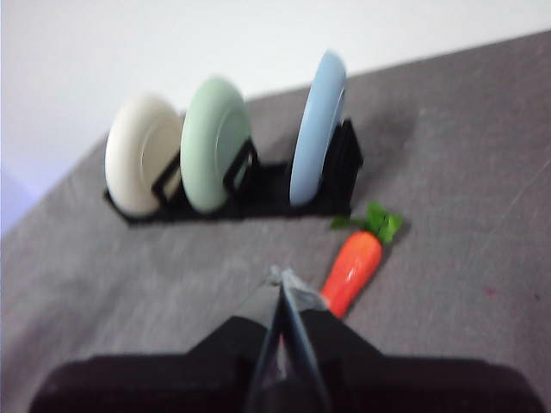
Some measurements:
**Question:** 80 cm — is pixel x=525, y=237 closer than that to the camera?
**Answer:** yes

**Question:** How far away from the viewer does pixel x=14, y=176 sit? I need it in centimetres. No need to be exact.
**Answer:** 111 cm

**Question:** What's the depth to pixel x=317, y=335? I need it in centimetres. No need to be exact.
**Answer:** 9 cm

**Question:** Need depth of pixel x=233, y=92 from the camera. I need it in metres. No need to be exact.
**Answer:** 0.52 m

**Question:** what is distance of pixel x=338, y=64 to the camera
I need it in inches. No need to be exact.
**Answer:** 16 in

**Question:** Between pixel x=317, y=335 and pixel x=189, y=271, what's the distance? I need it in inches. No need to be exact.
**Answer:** 19 in

